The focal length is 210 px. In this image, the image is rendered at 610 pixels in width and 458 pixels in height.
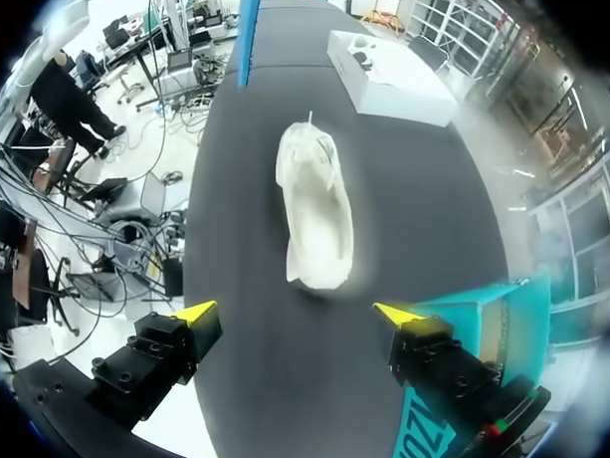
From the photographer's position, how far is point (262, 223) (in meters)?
0.335

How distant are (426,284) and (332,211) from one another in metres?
0.223

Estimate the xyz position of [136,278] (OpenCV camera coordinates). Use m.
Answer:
(-0.804, 0.236, 0.751)

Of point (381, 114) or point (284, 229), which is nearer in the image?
point (284, 229)

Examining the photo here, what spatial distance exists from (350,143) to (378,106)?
0.137 meters

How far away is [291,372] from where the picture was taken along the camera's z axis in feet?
0.866

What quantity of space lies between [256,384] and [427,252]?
367mm

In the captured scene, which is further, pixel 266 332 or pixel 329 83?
pixel 329 83

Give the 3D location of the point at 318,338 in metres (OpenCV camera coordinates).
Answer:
(0.022, 0.163, 0.284)

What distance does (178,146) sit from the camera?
4.237 feet

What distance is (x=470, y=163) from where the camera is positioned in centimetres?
42.5

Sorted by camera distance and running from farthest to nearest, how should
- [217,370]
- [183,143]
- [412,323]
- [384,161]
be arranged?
1. [183,143]
2. [384,161]
3. [217,370]
4. [412,323]

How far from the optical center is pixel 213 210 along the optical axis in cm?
33.8

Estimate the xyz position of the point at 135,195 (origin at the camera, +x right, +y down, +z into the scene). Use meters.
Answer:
(-0.846, -0.171, 0.795)

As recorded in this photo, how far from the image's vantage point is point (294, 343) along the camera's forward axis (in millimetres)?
280

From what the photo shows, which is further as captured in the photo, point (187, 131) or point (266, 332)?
point (187, 131)

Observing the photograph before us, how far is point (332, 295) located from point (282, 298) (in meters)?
0.076

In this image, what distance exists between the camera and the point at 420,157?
406 millimetres

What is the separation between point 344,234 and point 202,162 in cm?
30.7

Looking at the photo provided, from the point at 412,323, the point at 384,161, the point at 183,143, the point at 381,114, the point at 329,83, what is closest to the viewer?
the point at 412,323

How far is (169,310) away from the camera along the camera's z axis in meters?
0.838

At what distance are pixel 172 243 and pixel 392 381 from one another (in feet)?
3.530

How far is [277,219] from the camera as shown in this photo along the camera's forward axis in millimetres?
339
